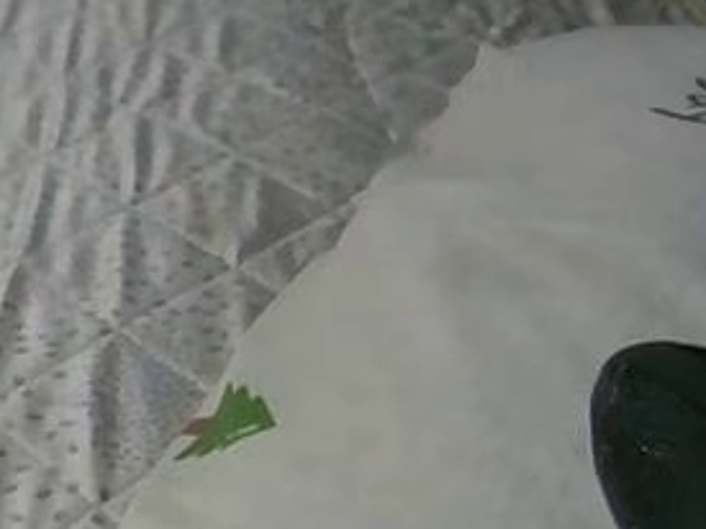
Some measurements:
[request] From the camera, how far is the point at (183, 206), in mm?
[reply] 736 mm.
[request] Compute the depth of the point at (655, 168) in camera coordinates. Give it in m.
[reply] 0.475 m.
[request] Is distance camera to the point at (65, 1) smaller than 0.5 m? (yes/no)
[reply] No.
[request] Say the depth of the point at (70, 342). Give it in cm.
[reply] 61.5 cm.
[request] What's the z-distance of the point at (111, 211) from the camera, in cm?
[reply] 72.5 cm.
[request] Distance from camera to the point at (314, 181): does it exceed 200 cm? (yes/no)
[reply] No.
